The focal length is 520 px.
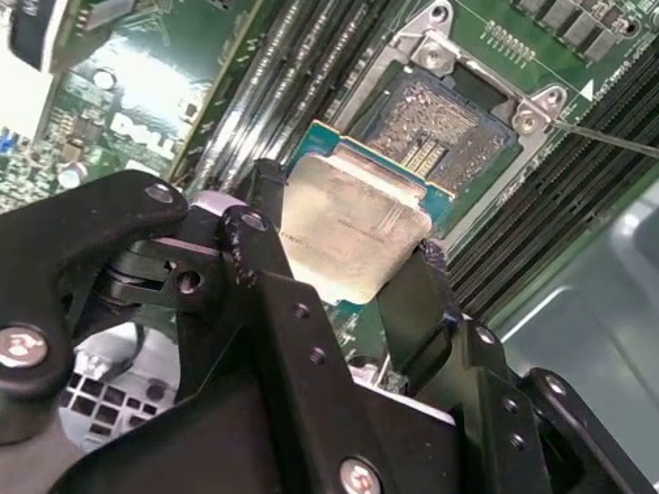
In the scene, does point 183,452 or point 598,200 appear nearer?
point 183,452

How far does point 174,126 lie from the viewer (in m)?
0.204

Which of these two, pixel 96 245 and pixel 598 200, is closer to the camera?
pixel 96 245

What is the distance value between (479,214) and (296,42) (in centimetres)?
10.6

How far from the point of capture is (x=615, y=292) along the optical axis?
0.715ft

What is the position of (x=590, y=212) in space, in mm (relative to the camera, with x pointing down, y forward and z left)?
(-15, 227, -112)

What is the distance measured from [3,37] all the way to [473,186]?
186 millimetres

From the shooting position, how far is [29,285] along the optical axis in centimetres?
6.6

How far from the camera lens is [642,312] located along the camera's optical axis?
0.203m

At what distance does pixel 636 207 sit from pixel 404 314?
0.145 meters

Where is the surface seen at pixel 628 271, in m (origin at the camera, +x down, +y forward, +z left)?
(0.010, 0.217, -0.123)

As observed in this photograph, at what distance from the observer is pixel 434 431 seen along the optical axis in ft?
0.287

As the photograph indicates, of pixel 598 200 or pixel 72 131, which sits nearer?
pixel 72 131

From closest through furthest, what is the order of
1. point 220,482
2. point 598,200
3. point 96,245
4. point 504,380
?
1. point 220,482
2. point 96,245
3. point 504,380
4. point 598,200

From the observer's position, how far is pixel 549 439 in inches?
4.13

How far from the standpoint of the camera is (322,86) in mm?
196

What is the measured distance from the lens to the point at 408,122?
0.201 m

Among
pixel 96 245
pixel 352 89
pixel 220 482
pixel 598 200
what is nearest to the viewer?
pixel 220 482

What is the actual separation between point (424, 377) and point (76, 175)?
0.165m

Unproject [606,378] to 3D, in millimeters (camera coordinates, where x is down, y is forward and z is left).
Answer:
(51, 203, -107)

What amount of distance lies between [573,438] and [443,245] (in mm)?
140

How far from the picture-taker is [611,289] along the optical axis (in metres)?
0.220

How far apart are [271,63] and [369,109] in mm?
41
